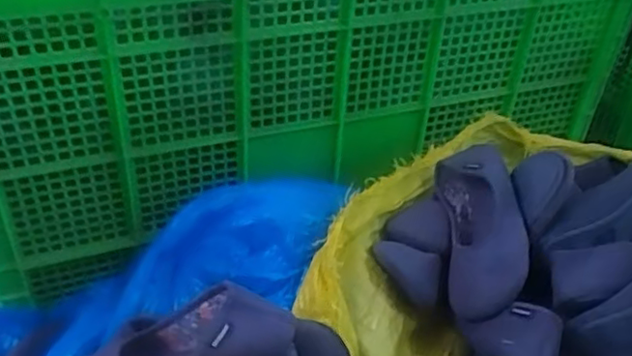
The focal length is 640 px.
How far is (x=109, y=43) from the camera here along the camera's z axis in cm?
72.5

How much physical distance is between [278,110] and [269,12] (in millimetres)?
142

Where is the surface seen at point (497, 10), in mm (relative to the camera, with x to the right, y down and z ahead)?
(262, -243, 928)

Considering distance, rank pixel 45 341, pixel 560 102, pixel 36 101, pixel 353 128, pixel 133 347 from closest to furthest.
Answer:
pixel 133 347, pixel 36 101, pixel 45 341, pixel 353 128, pixel 560 102

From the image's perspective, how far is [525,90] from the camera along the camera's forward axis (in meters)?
1.04

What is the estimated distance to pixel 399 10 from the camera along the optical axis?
865 millimetres

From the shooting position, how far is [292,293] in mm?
793

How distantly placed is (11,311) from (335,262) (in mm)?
475

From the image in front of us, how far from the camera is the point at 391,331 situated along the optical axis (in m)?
0.74

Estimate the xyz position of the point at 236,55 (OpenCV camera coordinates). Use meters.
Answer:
(-0.100, -0.153, 0.802)

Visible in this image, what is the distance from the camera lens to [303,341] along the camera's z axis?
2.283 ft

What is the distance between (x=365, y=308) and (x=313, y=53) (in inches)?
13.33

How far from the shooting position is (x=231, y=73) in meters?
0.81

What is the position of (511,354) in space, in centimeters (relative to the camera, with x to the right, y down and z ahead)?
(20.0, 18.1, 65.6)

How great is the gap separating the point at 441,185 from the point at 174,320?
0.39 meters

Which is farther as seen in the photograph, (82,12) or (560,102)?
(560,102)

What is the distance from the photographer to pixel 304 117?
2.917 ft

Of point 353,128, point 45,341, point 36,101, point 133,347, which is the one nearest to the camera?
point 133,347

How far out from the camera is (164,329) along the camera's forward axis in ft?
2.19

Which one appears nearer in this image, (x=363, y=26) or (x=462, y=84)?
(x=363, y=26)

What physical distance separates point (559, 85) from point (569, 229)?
1.177 ft

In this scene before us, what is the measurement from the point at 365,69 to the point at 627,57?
478mm

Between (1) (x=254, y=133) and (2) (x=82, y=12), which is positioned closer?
(2) (x=82, y=12)
